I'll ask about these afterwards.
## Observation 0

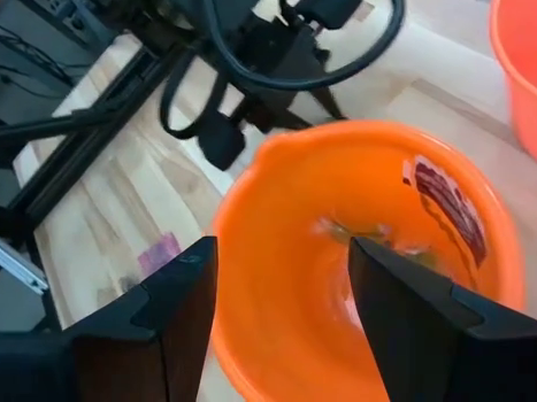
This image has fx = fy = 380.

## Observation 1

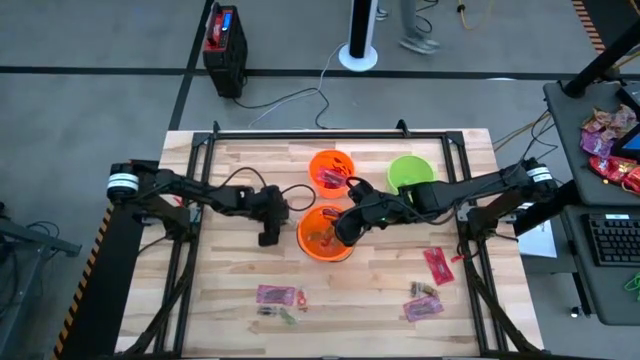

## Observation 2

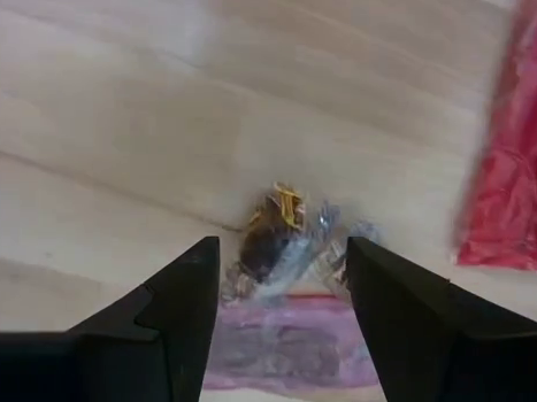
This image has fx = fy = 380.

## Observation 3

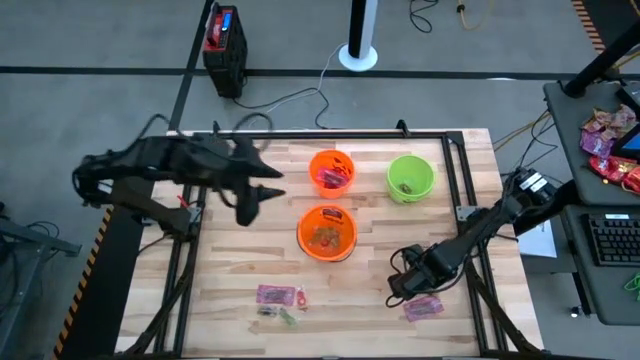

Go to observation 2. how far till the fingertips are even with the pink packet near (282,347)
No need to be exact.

33 millimetres

